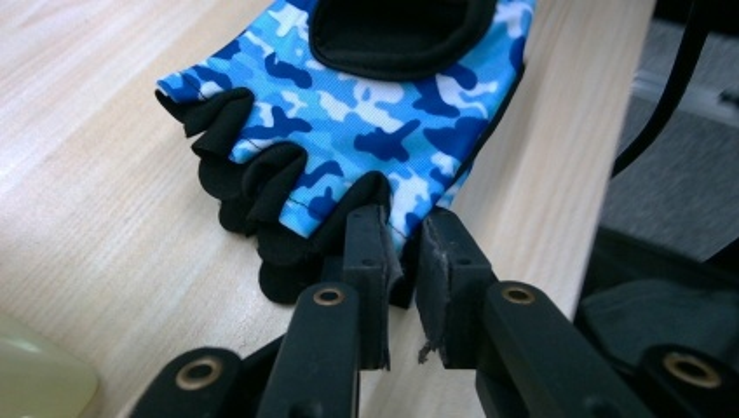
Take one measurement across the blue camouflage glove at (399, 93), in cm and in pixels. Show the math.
Actual span: about 10.0 cm
Edges: (207, 191), (528, 29)
Span in the image = sqrt((528 - 207)^2 + (191 - 29)^2) = 360 px
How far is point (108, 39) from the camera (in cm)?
17.2
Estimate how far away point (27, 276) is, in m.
0.121
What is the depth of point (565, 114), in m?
0.153
